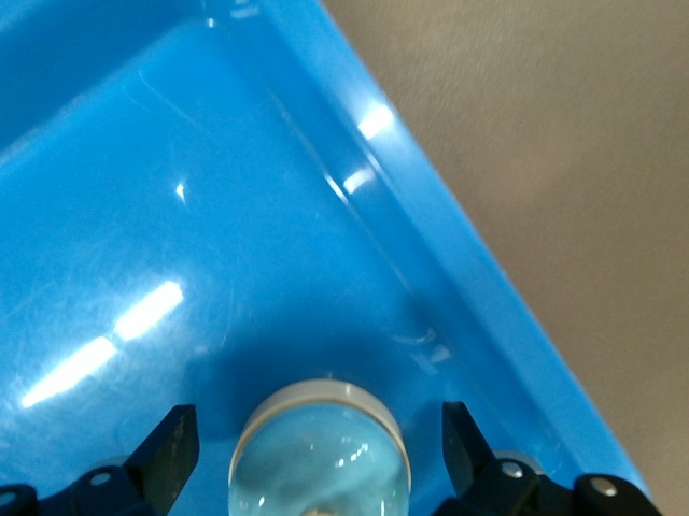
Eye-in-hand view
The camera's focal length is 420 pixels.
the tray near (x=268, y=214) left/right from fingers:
left 2 centimetres
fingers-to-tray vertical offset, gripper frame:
up 8 centimetres
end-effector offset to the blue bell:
right 0 centimetres, then down 0 centimetres, then back 3 centimetres
